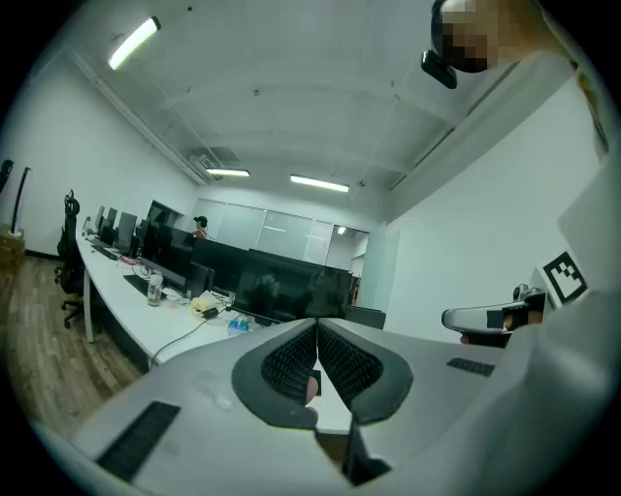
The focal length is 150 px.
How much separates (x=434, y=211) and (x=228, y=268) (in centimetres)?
245.1

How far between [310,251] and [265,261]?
8.147ft

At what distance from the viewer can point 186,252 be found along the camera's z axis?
0.78 m

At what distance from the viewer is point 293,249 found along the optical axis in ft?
10.71

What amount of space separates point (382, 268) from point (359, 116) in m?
2.54

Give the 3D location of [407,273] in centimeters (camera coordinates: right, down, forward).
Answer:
(139.2, 39.8, 194.7)

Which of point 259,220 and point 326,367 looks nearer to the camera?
point 326,367

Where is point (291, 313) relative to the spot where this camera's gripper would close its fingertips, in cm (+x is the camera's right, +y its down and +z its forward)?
(-12.0, 29.1, 60.5)

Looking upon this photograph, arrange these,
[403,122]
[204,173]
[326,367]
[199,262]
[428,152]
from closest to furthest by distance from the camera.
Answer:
1. [326,367]
2. [199,262]
3. [403,122]
4. [428,152]
5. [204,173]

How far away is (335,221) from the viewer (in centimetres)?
336.0

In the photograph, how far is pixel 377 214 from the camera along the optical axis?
3.37m

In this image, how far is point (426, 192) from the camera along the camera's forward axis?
2.01 metres

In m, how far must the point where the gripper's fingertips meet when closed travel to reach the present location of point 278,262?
0.70

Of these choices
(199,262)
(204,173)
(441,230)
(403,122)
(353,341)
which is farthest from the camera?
(204,173)

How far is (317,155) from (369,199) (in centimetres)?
162.0

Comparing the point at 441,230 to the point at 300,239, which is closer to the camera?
the point at 441,230

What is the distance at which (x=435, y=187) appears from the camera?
1.78 m

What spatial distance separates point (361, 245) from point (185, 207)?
4950 mm

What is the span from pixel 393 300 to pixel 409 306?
1.350 feet

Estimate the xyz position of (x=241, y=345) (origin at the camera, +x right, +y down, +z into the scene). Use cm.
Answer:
(-3.8, 5.2, 6.4)

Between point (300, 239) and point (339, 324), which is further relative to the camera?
point (300, 239)

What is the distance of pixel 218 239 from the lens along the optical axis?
330.4 centimetres

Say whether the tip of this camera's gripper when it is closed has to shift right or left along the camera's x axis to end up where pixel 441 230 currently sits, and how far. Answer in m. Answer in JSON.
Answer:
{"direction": "right", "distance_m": 1.540}

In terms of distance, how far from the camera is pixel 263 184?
3.51 m

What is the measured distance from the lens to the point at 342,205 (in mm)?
3416

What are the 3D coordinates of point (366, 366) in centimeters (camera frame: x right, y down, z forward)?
(2.6, 6.0, 5.9)

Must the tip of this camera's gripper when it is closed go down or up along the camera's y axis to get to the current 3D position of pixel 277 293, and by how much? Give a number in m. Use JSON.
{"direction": "down", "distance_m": 0.190}
